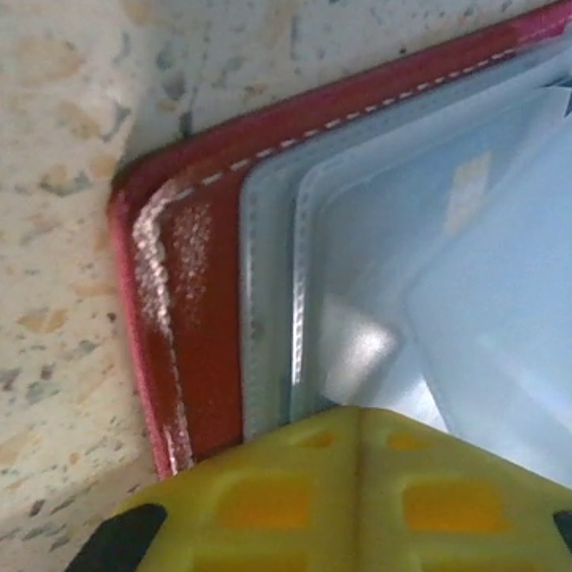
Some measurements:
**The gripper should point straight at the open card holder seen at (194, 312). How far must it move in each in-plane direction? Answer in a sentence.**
Along its own axes, the gripper should go toward the open card holder seen at (194, 312) by 1.6 centimeters to the left and 3.7 centimeters up.

